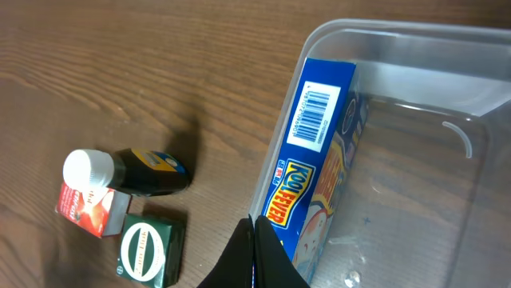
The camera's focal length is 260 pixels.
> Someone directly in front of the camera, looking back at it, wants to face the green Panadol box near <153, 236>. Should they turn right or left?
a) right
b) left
a)
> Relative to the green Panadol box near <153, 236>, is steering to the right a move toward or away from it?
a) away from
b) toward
a)
